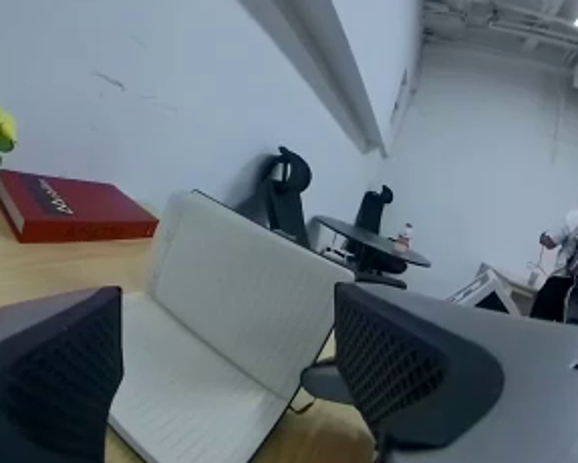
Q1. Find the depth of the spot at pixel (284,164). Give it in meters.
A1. roughly 1.023 m

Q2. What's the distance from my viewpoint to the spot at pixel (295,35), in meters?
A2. roughly 0.922 m

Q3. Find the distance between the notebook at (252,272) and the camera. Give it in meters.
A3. roughly 0.308 m

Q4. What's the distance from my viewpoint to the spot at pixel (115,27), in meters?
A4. roughly 0.401 m

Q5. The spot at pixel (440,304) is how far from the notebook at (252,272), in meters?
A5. roughly 0.237 m

